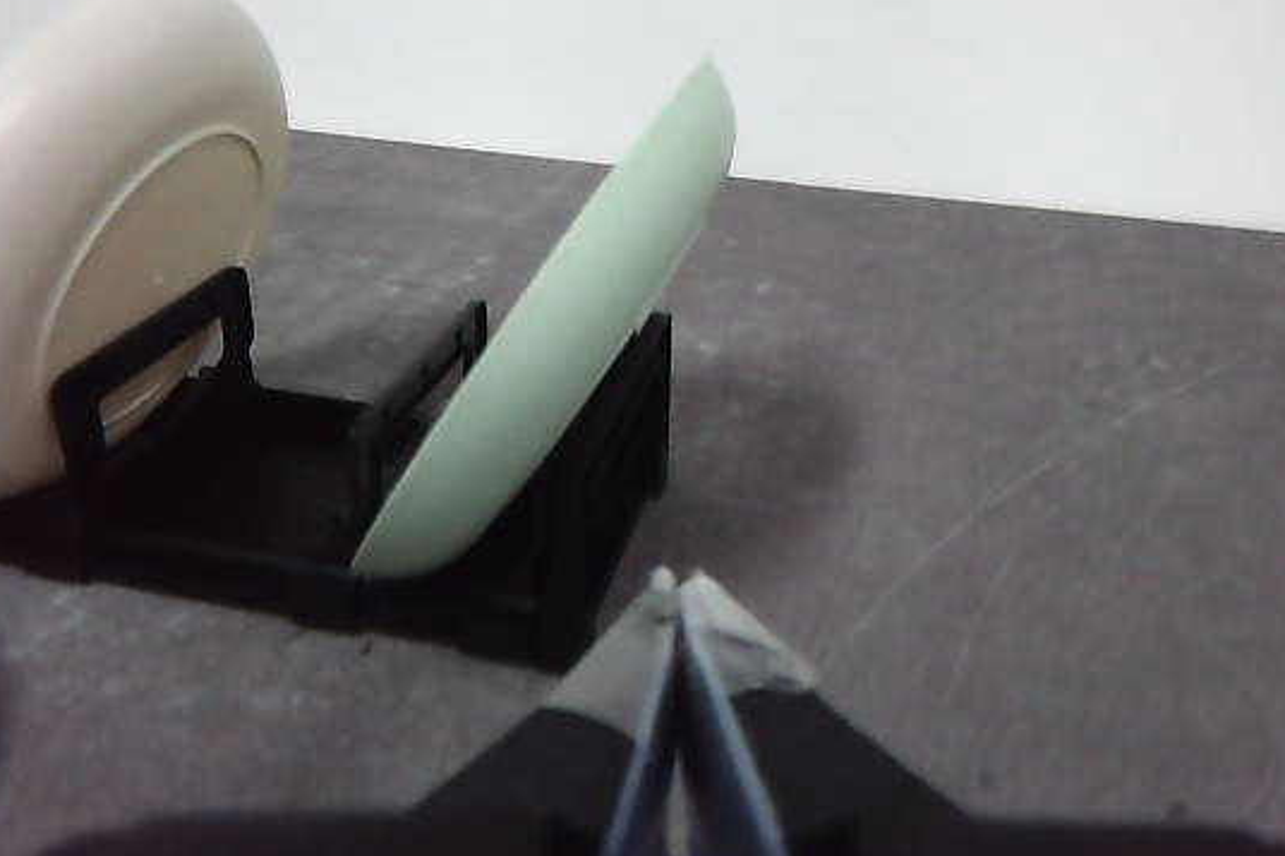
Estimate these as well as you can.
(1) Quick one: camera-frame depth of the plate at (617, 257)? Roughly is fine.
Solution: Approximately 11 in.
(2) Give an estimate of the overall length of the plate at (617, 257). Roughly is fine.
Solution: Approximately 7 in.
